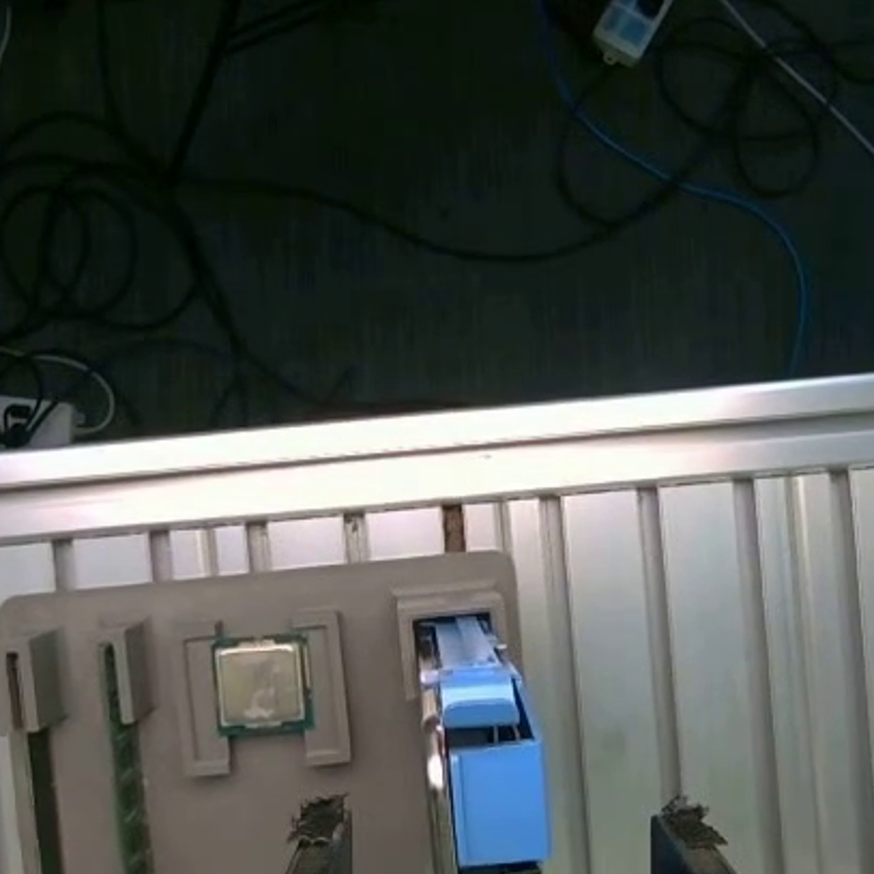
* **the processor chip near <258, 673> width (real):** 4 cm
